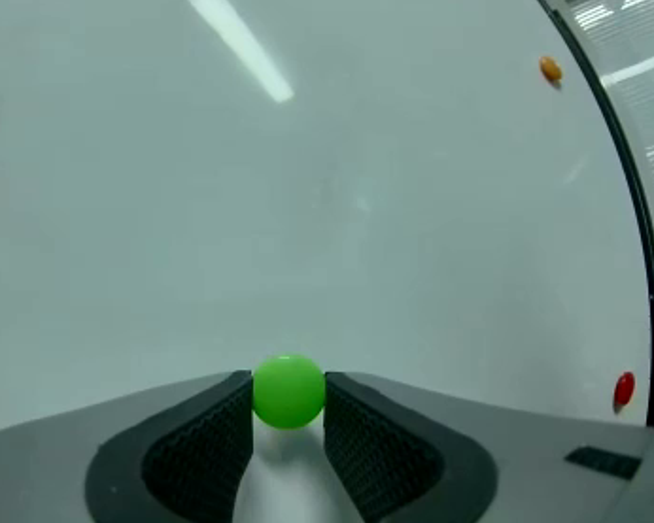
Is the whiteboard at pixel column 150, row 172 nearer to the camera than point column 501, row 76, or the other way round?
whiteboard at pixel column 150, row 172
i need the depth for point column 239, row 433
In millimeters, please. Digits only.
91
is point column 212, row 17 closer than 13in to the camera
Yep.
